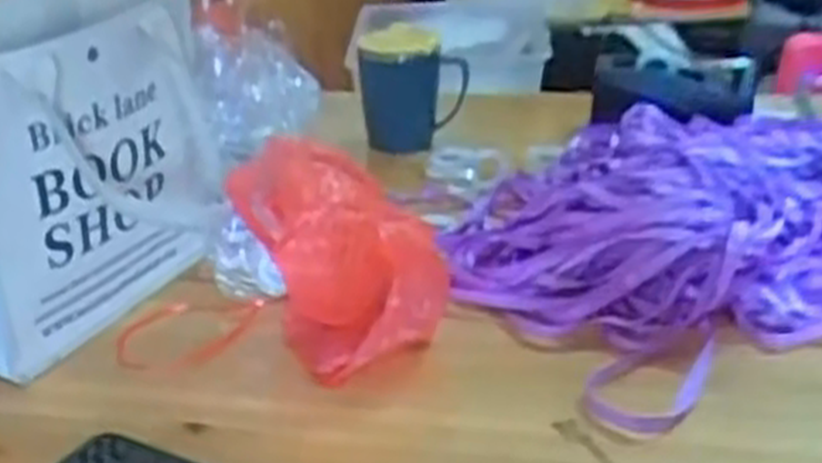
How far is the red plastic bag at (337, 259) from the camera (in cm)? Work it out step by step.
Edges: (276, 136), (373, 362)
True span ≈ 16.7 cm
Span in pixels = √((373 - 276)² + (362 - 136)²) = 246 px
Focal length ≈ 1080 px
Depth = focal length · true span / span in pixels = 1080 · 16.7 / 246 = 73.3 cm
